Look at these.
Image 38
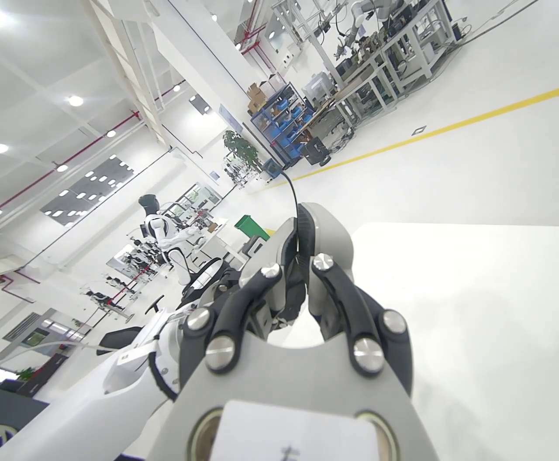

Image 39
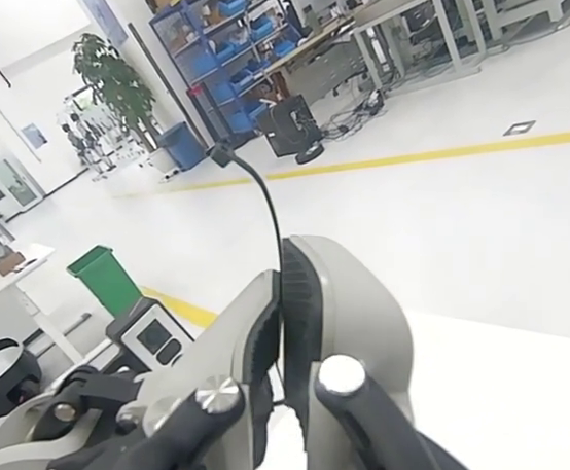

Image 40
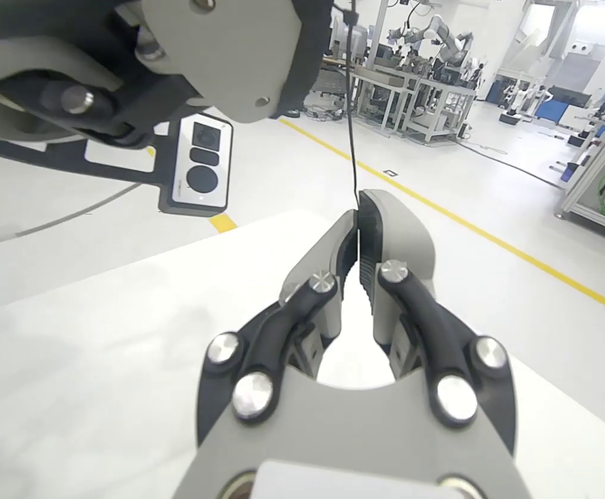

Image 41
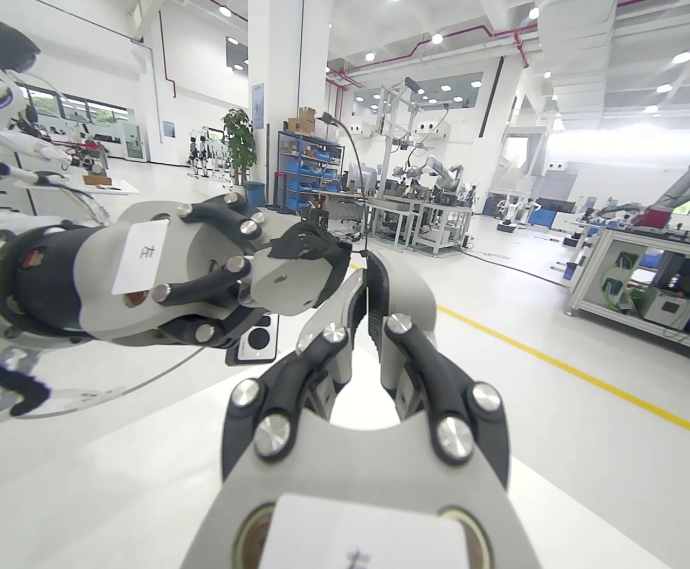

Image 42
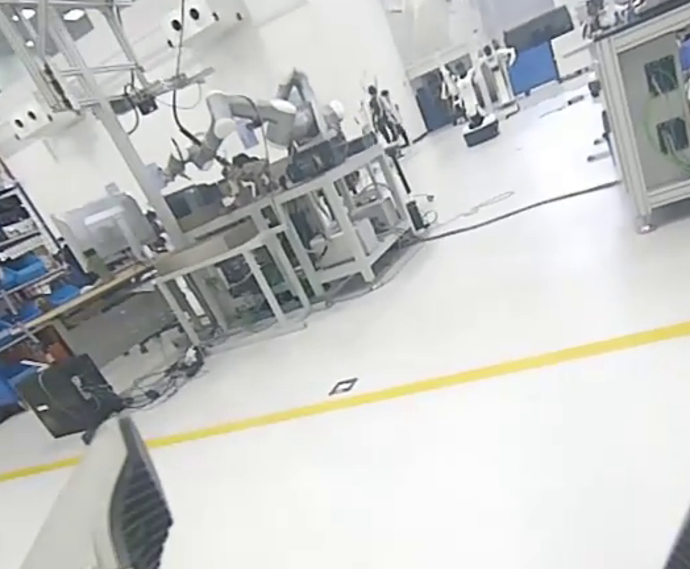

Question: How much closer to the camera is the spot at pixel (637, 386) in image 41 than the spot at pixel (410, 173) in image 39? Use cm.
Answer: 98 centimeters.

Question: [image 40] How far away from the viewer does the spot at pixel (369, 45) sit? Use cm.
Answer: Approx. 353 centimeters.

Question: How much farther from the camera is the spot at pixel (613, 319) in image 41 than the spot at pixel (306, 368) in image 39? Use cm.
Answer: 221 centimeters.

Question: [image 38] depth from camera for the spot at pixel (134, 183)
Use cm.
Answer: Approx. 587 centimeters.

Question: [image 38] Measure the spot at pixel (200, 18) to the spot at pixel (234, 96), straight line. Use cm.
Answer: Approx. 158 centimeters.

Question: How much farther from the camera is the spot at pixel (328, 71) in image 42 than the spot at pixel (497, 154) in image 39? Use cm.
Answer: 460 centimeters.

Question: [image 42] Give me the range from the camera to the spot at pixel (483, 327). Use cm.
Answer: Approx. 265 centimeters.

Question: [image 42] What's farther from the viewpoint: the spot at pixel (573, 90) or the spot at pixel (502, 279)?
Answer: The spot at pixel (573, 90).

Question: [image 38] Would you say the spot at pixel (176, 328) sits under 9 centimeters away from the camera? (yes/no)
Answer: No.

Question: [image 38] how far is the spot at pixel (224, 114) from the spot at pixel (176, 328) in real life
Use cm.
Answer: Approx. 564 centimeters.

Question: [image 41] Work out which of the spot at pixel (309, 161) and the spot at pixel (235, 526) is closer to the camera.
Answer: The spot at pixel (235, 526).

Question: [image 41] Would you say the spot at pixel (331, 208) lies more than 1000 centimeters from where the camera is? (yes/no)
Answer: No.

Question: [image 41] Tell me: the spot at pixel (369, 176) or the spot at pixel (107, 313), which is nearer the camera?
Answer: The spot at pixel (107, 313).

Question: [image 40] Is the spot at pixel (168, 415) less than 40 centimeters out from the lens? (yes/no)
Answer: Yes.

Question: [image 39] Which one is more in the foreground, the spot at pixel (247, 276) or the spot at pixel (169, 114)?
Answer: The spot at pixel (247, 276).

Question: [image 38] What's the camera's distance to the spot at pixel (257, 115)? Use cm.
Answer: Approx. 466 centimeters.

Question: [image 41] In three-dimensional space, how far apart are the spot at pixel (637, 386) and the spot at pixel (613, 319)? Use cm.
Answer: Approx. 97 centimeters.

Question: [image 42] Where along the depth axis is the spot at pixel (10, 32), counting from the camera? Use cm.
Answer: Approx. 414 centimeters.

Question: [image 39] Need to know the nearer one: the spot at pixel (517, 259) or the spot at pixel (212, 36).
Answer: The spot at pixel (517, 259).

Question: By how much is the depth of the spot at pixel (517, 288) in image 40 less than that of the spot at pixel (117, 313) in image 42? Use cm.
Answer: 307 centimeters.

